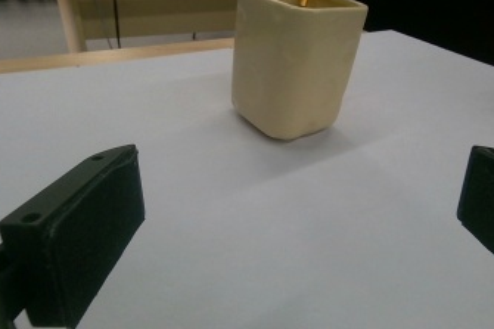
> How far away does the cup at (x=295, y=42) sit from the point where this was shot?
~22.3 cm
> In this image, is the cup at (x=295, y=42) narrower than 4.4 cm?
No
